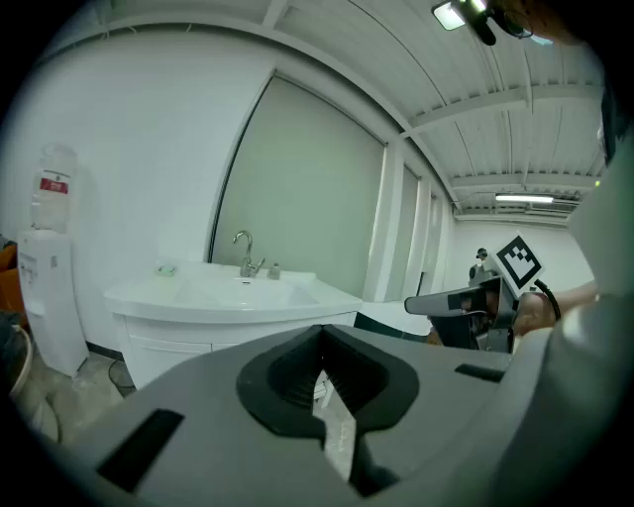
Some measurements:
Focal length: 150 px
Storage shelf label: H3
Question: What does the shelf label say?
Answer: The shelf label says H3.

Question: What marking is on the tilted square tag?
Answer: A black and white blocky pattern

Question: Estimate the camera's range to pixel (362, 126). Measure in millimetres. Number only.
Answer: 1477

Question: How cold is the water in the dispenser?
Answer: I can't tell the water's temperature from a photo.

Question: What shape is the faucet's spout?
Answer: The faucet's spout is curved like a hook.

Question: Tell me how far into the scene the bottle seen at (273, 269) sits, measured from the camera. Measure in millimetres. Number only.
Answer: 904

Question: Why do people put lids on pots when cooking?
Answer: A lid traps heat and steam, so food cooks faster.

